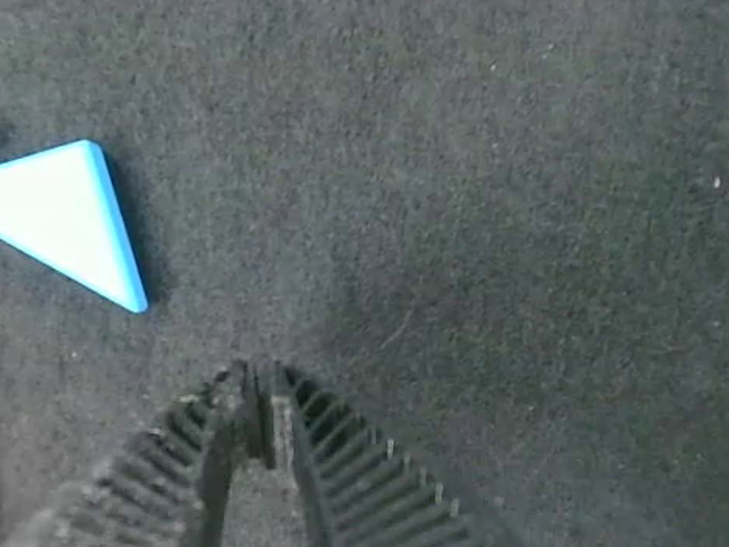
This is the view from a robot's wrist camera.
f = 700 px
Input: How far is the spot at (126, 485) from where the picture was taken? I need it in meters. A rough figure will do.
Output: roughly 0.09 m
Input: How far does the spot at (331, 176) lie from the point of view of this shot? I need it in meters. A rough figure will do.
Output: roughly 0.14 m
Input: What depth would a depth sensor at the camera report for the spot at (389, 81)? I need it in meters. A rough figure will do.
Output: roughly 0.14 m
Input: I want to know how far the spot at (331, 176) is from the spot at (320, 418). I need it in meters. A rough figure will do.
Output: roughly 0.05 m
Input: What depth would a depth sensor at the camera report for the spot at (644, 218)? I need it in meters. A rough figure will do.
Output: roughly 0.15 m
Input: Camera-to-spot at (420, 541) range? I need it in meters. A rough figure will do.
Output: roughly 0.09 m
